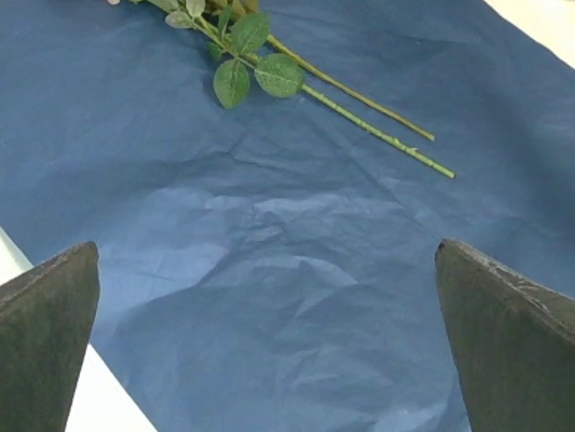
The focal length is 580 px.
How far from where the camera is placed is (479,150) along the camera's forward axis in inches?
21.37

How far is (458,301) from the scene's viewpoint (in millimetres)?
134

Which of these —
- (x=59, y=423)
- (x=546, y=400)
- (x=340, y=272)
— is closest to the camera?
(x=546, y=400)

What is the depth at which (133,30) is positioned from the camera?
52.0 cm

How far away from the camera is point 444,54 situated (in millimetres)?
589

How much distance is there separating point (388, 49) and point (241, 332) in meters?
0.327

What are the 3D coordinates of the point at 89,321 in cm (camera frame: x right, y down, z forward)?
(-4.9, 2.6, 14.4)

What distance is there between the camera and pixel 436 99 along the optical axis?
560 mm

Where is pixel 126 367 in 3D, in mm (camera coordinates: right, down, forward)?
(-108, 101, 387)

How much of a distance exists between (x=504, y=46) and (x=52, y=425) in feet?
2.000

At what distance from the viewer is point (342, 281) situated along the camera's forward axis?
0.450 metres

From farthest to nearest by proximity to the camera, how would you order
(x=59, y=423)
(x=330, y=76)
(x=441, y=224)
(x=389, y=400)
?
(x=330, y=76)
(x=441, y=224)
(x=389, y=400)
(x=59, y=423)

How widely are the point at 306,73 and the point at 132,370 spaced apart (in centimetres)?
30.7

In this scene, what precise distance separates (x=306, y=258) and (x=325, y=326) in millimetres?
55

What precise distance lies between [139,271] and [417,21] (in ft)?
1.286

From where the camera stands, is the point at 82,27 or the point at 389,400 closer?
the point at 389,400

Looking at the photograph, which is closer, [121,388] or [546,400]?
[546,400]

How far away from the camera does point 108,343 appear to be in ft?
1.282

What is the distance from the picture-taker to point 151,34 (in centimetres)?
52.2

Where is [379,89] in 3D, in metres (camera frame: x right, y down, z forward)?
(0.088, -0.121, 0.551)

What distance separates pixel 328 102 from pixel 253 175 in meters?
0.109

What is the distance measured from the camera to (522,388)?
0.333 ft

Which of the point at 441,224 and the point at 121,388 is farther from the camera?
the point at 441,224
